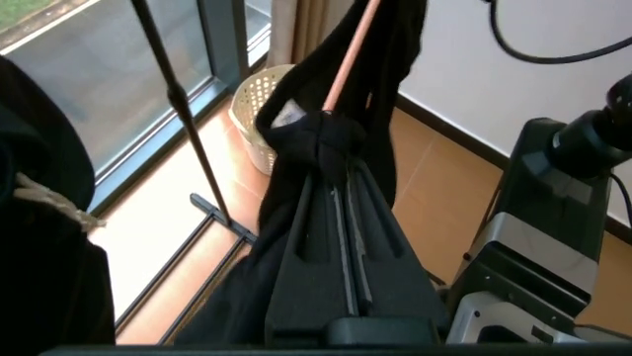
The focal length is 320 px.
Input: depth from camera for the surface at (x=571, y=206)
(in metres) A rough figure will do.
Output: 0.48 metres
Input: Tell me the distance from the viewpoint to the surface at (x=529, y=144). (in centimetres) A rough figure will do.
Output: 53 centimetres
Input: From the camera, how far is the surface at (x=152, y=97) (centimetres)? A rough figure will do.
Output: 133 centimetres
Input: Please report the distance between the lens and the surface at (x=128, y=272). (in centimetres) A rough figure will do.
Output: 119 centimetres
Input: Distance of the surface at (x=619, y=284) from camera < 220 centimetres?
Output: Yep
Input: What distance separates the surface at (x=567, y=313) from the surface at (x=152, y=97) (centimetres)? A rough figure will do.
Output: 145 centimetres
